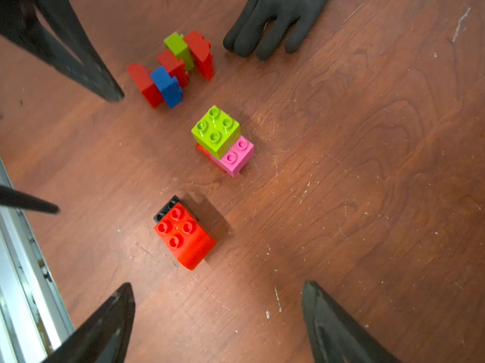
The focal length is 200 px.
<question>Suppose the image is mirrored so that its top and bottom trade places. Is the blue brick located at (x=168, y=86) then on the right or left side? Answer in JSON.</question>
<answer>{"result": "left"}</answer>
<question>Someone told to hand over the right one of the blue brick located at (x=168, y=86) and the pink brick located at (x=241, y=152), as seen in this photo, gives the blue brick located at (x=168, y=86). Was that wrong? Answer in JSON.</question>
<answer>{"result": "yes"}</answer>
